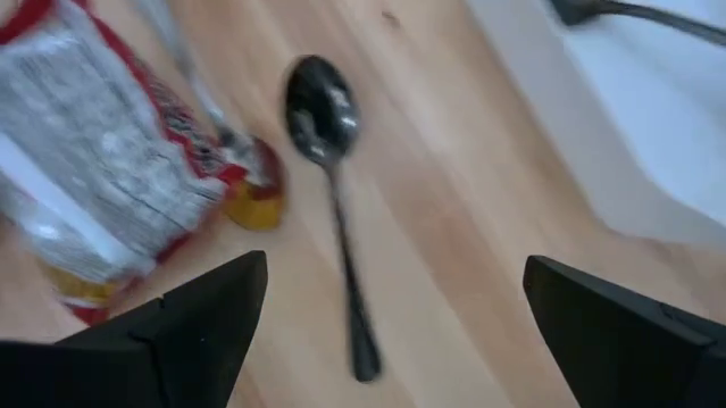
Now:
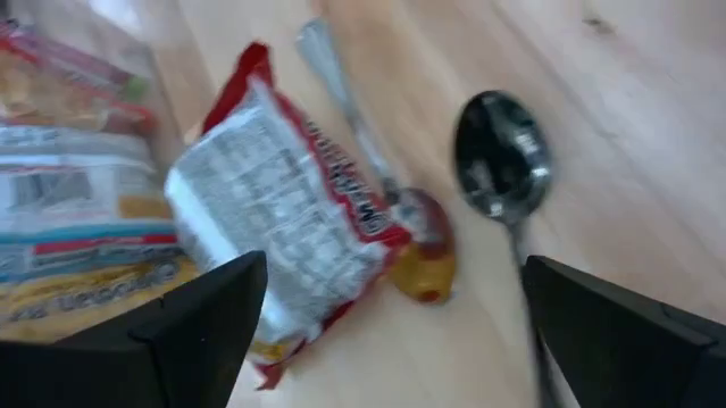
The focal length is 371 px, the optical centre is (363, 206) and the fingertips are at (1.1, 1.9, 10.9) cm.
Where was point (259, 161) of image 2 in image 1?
[79, 91]
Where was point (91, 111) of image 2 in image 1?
out of view
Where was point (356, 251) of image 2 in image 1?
[194, 186]
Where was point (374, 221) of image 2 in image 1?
[211, 160]
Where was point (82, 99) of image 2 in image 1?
out of view
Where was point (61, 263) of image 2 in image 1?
out of view
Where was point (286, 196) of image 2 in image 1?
[115, 131]
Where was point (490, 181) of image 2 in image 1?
[312, 126]
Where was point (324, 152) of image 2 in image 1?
[156, 91]
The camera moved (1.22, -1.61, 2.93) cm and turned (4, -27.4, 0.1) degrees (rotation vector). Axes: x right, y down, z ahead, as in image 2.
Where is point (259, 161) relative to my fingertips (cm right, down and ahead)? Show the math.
Same point in image 1: (79, 91)
Lens distortion: small
With the camera's turn undone = (79, 91) rotated by (-4, 27.4, -0.1) degrees = (300, 139)
Parallax in x = 300 − 259 = 41 px
Pixels from centre = 300 − 363 = -63 px
Depth = (focal length × move right − pixels from centre × move ahead) / parallax = (371 × 1.22 − (-63) × 2.93) / 41 = (452.62 − (-184.59)) / 41 = 637.21 / 41 = 15.5 cm
Right of the camera = (x − centre x) × depth / focal length = (259 − 363) × 15.5 / 371 = -4.3 cm
Down from the camera = (y − centre y) × depth / focal length = (161 − 206) × 15.5 / 371 = -1.9 cm
From the fingertips = (right, down, depth) − fingertips = (-4.3, -1.9, 15.5) − (1.1, 1.9, 10.9) = (-5.4, -3.8, 4.6) cm
If I closed now, would that point be between the fingertips? no
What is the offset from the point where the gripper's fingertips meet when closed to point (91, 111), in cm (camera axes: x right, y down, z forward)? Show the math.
Same point in image 1: out of view, so can't triangulate
Estimated depth ≈ 24.9 cm
Right of the camera ≈ -18.5 cm
Down from the camera ≈ -6.4 cm
From the fingertips = (right, down, depth) − fingertips = (-18.5, -6.4, 24.9) − (1.1, 1.9, 10.9) = (-19.6, -8.3, 14.0) cm
If I closed now, would that point be between the fingertips? no
